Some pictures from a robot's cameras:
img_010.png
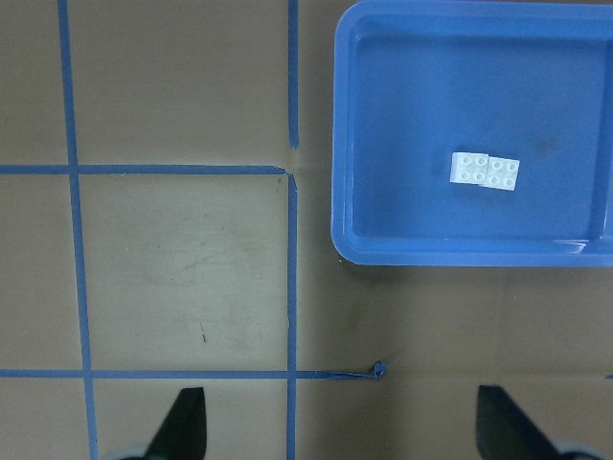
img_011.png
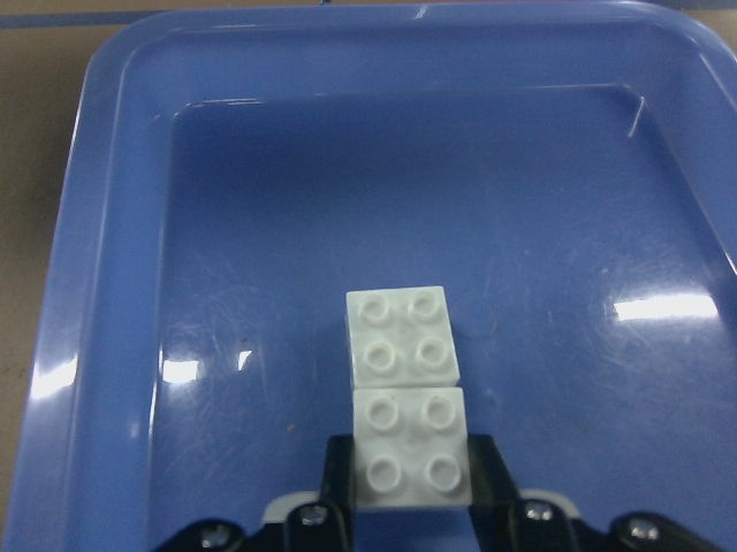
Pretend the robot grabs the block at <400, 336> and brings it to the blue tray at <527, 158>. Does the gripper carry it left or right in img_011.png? right
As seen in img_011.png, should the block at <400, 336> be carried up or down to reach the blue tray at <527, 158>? up
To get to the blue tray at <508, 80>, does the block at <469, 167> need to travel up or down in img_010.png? up
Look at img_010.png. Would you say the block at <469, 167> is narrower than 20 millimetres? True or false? false
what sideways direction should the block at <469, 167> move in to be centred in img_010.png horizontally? left
